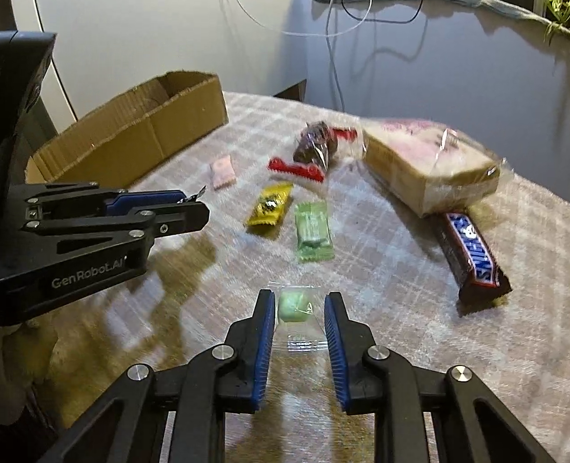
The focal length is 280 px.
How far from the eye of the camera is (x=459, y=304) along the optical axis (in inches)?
5.74

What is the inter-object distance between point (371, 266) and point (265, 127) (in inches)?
8.24

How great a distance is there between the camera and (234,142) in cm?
29.1

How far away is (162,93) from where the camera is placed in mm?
381

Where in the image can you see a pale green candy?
(294, 305)

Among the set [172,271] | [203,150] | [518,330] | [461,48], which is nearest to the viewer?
[518,330]

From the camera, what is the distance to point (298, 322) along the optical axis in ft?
0.472

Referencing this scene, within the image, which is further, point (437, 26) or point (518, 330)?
point (437, 26)

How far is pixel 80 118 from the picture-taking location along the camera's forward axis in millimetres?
334

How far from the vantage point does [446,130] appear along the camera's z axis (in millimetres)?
192

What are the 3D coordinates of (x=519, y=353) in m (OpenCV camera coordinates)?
(0.144, 0.076, 0.113)

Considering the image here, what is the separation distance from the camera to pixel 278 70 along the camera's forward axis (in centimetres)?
64.7

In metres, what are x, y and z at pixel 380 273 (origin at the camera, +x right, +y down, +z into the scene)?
(0.061, 0.027, 0.170)

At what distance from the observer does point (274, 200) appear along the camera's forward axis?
21.0 cm

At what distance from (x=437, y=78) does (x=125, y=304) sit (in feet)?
2.317

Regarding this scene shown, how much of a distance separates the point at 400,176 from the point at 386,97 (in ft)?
1.892

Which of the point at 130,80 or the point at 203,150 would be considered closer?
the point at 203,150

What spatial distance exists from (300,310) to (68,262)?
0.115 m
